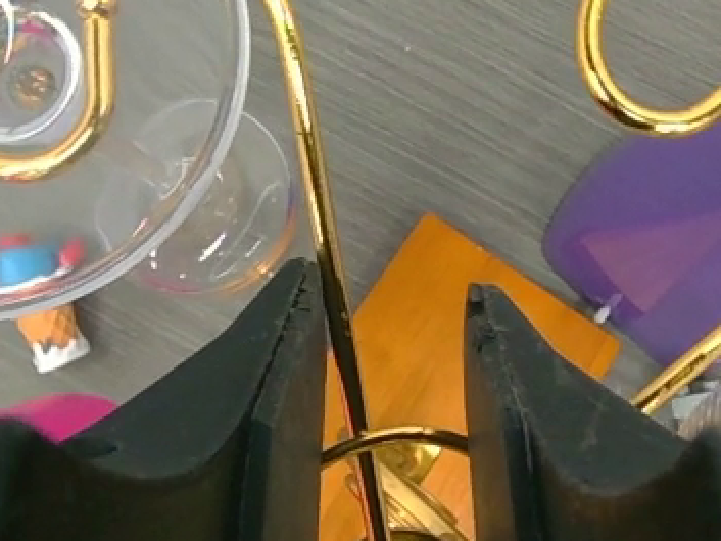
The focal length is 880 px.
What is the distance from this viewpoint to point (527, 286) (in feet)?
1.461

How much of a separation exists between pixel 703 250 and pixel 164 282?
272 millimetres

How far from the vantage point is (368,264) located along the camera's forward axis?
0.469m

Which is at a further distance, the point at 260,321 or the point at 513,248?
the point at 513,248

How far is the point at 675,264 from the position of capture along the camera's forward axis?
357mm

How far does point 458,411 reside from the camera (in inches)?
17.29

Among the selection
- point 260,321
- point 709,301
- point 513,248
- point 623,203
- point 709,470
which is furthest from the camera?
point 513,248

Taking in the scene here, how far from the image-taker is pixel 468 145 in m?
0.475

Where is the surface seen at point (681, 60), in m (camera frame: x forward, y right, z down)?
(0.477, 0.181, -0.118)

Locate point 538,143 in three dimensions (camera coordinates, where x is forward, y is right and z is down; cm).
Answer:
(47.4, 9.8, -7.0)

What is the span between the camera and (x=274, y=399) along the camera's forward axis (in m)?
0.095

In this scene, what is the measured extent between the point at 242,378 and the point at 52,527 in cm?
6.1

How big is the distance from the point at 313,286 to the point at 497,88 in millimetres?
361

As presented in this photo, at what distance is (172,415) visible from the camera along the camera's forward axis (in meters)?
0.091

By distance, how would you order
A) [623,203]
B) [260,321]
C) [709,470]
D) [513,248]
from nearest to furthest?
[709,470]
[260,321]
[623,203]
[513,248]

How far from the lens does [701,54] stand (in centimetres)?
47.7

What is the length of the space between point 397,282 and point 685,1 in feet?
0.764

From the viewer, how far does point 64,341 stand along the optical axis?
445 millimetres

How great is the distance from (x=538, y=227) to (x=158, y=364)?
0.692 ft

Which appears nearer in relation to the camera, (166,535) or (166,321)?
(166,535)

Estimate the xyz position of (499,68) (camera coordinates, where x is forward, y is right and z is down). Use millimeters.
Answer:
(479, 77, -113)

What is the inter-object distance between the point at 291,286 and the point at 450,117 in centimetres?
35.4
